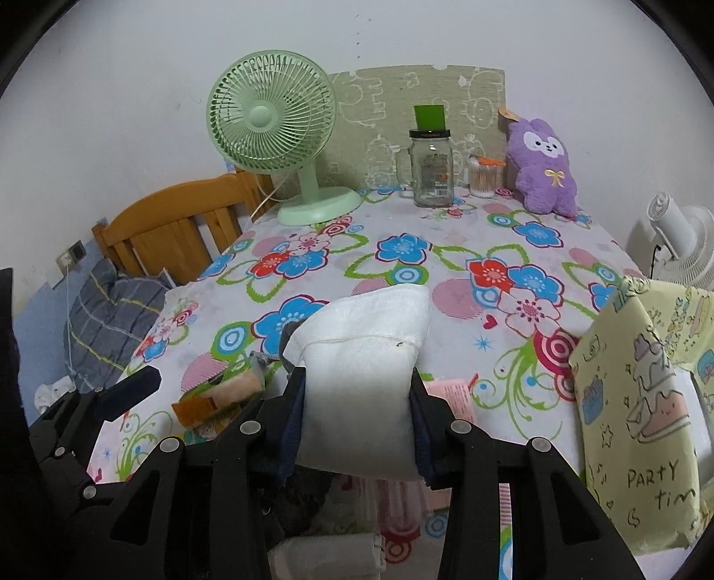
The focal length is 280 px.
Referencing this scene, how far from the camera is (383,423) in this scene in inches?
3.67

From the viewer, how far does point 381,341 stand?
111 mm

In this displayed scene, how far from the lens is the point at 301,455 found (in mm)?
101

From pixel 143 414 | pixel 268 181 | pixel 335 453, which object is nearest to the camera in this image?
pixel 335 453

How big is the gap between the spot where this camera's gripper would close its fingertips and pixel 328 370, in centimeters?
2.6

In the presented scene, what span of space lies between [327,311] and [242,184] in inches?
23.74

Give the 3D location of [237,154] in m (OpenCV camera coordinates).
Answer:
(-0.192, -0.248, 0.370)

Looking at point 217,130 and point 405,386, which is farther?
point 217,130

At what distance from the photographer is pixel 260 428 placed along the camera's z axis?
0.248 feet

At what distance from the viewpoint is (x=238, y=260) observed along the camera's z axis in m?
0.412

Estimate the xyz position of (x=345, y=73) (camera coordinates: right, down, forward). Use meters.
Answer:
(-0.019, -0.484, 0.421)

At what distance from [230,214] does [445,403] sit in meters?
0.742

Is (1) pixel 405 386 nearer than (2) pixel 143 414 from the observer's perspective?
Yes

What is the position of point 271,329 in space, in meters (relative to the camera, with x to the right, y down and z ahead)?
(-0.085, 0.024, 0.273)

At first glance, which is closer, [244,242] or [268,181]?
[244,242]

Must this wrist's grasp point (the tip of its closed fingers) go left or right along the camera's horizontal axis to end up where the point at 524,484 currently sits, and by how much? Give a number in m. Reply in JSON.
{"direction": "right", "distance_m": 0.048}

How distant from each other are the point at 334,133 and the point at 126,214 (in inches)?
31.81

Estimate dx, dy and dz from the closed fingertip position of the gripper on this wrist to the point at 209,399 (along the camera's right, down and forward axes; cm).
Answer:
(-10.0, 2.7, 3.2)

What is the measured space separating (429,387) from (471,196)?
43.9 centimetres

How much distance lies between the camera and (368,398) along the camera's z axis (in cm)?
9.8

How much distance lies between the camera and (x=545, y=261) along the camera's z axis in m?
0.288

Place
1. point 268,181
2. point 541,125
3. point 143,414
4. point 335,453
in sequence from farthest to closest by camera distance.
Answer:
point 268,181 → point 541,125 → point 143,414 → point 335,453

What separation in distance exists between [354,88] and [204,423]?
2.022 feet

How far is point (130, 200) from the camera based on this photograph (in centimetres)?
68.8

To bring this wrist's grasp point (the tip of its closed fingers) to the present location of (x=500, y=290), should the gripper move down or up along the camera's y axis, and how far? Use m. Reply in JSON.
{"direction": "up", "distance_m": 0.053}

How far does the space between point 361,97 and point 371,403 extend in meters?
0.593

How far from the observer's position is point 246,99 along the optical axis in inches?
11.63
